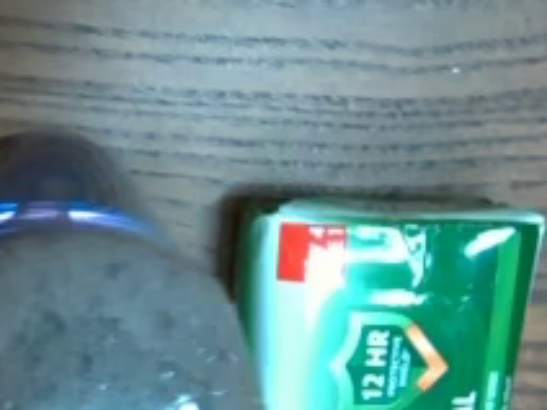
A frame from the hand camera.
How far is point (396, 390) from where the picture was taken (m)?
0.170 metres
How far does point (447, 274) sit from point (463, 42) (m)?
0.052 metres
what is distance of point (463, 42) to the camera
(in m)
0.189 metres
Find the distance between point (207, 248) and the camera. (in m)
0.183 metres
Could you tell me how far apart point (396, 390) and point (303, 156) really are (m)?
0.052 metres
How much distance separates the camera from point (460, 34) (m)?
0.189 metres
how far between point (504, 336) and point (207, 248)
(in m)
0.060 metres
How far away from the viewer does point (303, 156) sit (m)?
0.185 metres
